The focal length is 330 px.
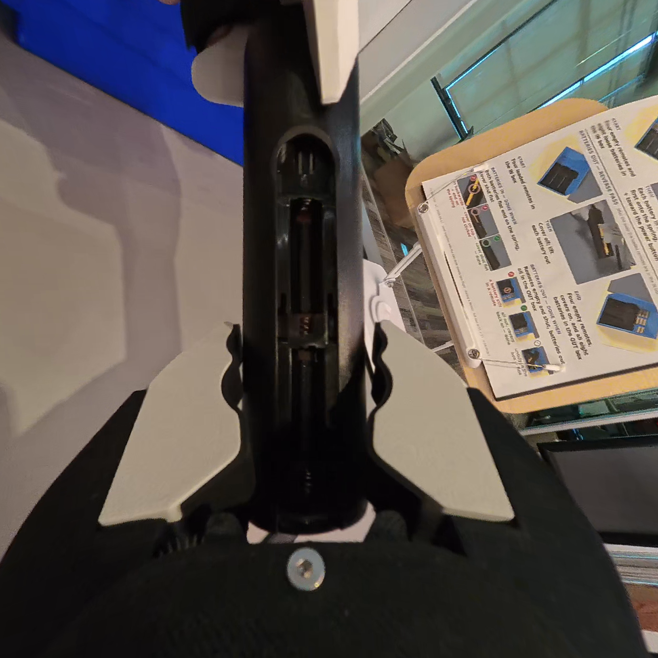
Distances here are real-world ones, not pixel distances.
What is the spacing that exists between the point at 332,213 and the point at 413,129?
190.92 inches

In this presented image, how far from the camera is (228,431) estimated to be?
76 mm

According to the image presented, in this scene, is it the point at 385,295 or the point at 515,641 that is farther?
the point at 385,295

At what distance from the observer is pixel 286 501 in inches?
4.22

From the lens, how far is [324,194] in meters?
0.121

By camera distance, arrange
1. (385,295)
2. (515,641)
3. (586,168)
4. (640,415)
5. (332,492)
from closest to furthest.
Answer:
(515,641), (332,492), (586,168), (385,295), (640,415)

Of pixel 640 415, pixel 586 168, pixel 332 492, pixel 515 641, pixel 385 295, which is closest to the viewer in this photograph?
pixel 515 641

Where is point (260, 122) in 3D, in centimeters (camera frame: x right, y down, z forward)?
(-2.5, -7.3, 11.8)

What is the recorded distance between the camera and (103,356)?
0.199 meters

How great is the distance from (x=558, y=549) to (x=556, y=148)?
0.484 m

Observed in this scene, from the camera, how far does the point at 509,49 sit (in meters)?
3.628

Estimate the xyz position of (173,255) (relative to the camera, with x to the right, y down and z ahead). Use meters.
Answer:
(-0.133, -0.061, 0.268)

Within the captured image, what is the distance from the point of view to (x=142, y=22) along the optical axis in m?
0.224

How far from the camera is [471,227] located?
0.417m

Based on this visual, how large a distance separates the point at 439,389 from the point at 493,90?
520.8cm

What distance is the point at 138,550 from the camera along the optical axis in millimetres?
53

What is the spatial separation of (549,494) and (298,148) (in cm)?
12.6

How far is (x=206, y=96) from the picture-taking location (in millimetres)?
147

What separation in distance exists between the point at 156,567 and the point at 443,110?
16.413ft

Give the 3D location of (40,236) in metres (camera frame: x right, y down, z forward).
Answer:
(-0.181, -0.057, 0.194)

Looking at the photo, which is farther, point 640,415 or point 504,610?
point 640,415

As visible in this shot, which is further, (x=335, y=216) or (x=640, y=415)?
(x=640, y=415)

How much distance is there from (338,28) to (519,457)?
0.420ft
